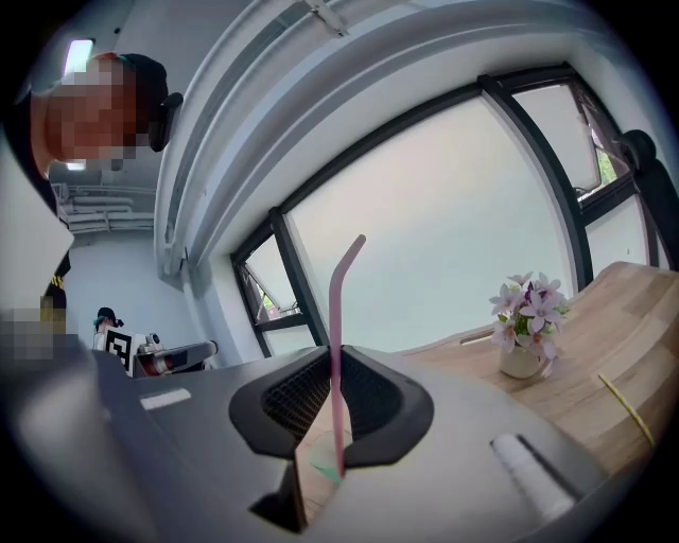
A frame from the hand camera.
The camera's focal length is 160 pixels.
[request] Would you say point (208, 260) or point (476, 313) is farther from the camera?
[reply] Point (208, 260)
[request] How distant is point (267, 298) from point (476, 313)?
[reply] Roughly 192.8 cm
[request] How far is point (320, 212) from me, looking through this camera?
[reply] Roughly 107.7 cm
